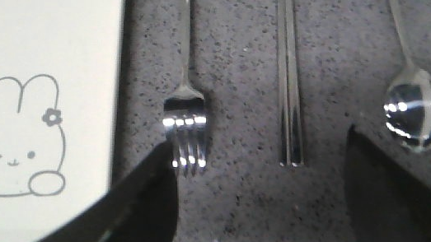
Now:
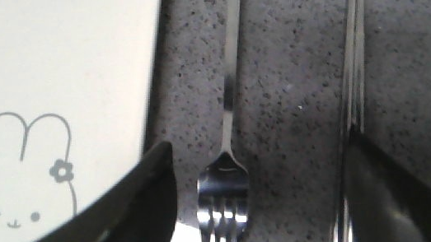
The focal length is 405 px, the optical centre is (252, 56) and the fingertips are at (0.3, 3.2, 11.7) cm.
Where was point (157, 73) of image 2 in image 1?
[127, 36]
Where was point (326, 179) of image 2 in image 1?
[271, 102]
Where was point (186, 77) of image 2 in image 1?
[151, 37]
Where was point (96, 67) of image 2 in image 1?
[77, 35]
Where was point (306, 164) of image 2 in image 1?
[254, 92]
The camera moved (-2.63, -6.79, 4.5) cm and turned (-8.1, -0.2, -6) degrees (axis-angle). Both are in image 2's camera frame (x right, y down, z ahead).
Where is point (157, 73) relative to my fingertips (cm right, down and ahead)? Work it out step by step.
In image 1: (127, 36)
Lens distortion: small
Without the rotation = (127, 36) rotated by (8.1, 0.2, 6) degrees = (132, -35)
Shift in y = -35 − 73 = -108 px
Pixels from centre = -35 − 56 = -91 px
Depth = (focal length × move down − pixels from centre × move ahead) ÷ shift = (405 × (-6.79) − (-91) × 4.5) ÷ (-108) = (-2749.95 − (-409.5)) ÷ (-108) = -2340.45 ÷ (-108) = 21.7 cm
Right of the camera = (x − centre x) × depth ÷ focal length = (157 − 252) × 21.7 ÷ 405 = -5.1 cm
Down from the camera = (y − centre y) × depth ÷ focal length = (73 − 56) × 21.7 ÷ 405 = 0.9 cm
From the fingertips = (right, down, depth) − fingertips = (-5.1, 0.9, 21.7) − (0.3, 3.2, 11.7) = (-5.4, -2.3, 10.0) cm
Is that point where the fingertips would close? no
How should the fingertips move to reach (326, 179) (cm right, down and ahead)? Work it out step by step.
In image 1: (271, 102)
Lens distortion: small
Without the rotation = (271, 102) rotated by (8.1, 0.2, 6) degrees = (270, 46)
Shift in y = 46 − 179 = -133 px
Pixels from centre = 46 − 56 = -10 px
Depth = (focal length × move down − pixels from centre × move ahead) ÷ shift = (405 × (-6.79) − (-10) × 4.5) ÷ (-133) = (-2749.95 − (-45)) ÷ (-133) = -2704.95 ÷ (-133) = 20.3 cm
Right of the camera = (x − centre x) × depth ÷ focal length = (326 − 252) × 20.3 ÷ 405 = 3.7 cm
Down from the camera = (y − centre y) × depth ÷ focal length = (179 − 56) × 20.3 ÷ 405 = 6.2 cm
From the fingertips = (right, down, depth) − fingertips = (3.7, 6.2, 20.3) − (0.3, 3.2, 11.7) = (3.4, 3.0, 8.6) cm
Is that point where the fingertips would close? no
